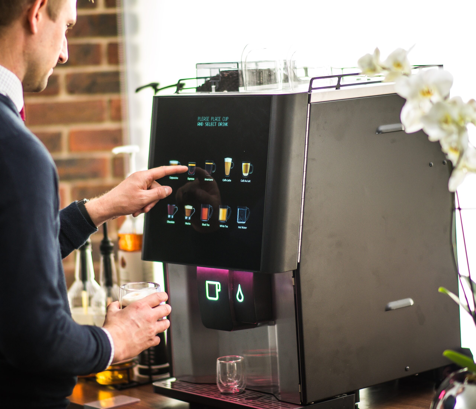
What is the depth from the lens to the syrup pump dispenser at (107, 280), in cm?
310.7
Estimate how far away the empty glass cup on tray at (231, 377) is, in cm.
268.9
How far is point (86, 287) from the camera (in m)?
3.20
